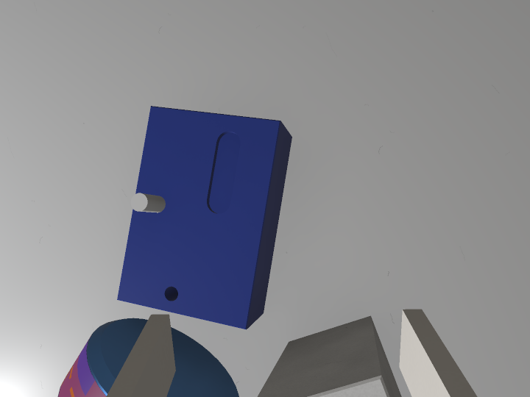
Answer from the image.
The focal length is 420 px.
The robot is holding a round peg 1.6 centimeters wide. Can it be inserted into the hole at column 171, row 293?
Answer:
No
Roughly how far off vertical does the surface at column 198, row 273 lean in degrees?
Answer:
90 deg
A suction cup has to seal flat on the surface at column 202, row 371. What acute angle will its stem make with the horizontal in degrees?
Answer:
0 deg
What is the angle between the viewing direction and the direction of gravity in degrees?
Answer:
13 deg
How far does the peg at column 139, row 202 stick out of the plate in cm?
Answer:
1.9 centimeters
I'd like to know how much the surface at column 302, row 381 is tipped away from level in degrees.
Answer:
90 deg
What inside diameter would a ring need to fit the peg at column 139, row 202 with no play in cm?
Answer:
0.9 centimeters
